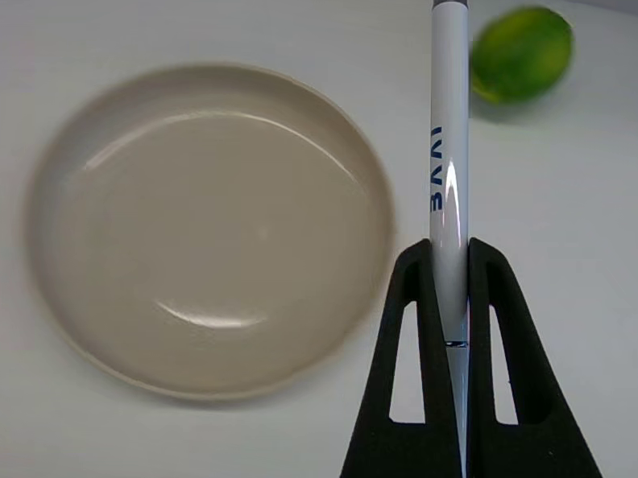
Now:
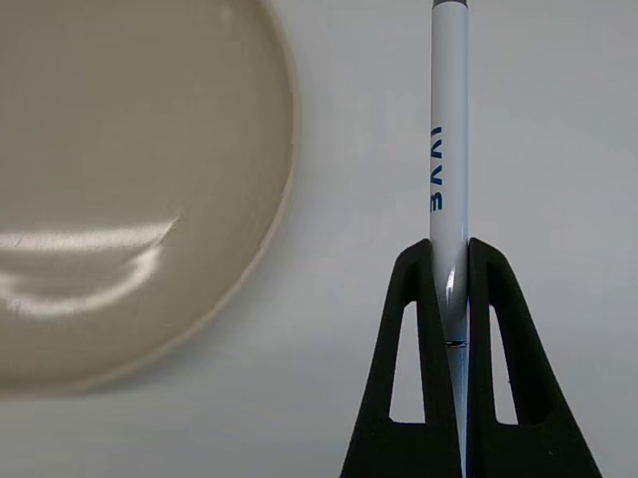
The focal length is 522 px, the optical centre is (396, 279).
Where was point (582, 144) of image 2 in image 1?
[555, 268]
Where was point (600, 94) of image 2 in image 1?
[567, 234]
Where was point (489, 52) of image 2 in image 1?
[490, 200]
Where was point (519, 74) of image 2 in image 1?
[511, 216]
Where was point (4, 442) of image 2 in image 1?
[112, 467]
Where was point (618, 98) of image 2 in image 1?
[580, 238]
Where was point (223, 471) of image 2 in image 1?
out of view
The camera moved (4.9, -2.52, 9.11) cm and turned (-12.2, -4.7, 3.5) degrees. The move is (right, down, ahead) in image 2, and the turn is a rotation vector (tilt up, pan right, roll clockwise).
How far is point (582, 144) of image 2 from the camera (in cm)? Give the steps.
Same point in image 1: (555, 268)
Lens distortion: small
With the camera's turn undone = (555, 268) rotated by (12.2, 4.7, -3.5) degrees = (604, 141)
Shift in x = 604 − 582 = 22 px
Pixels from centre = 604 − 396 = 208 px
Depth = (focal length × move right − pixels from centre × move ahead) ÷ shift = (522 × 4.9 − 208 × 9.11) ÷ 22 = (2557.8 − 1894.88) ÷ 22 = 662.92 ÷ 22 = 30.1 cm
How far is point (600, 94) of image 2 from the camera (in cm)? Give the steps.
Same point in image 1: (567, 234)
Lens distortion: small
With the camera's turn undone = (567, 234) rotated by (12.2, 4.7, -3.5) degrees = (618, 102)
Shift in x = 618 − 600 = 18 px
Pixels from centre = 618 − 396 = 222 px
Depth = (focal length × move right − pixels from centre × move ahead) ÷ shift = (522 × 4.9 − 222 × 9.11) ÷ 18 = (2557.8 − 2022.42) ÷ 18 = 535.38 ÷ 18 = 29.7 cm
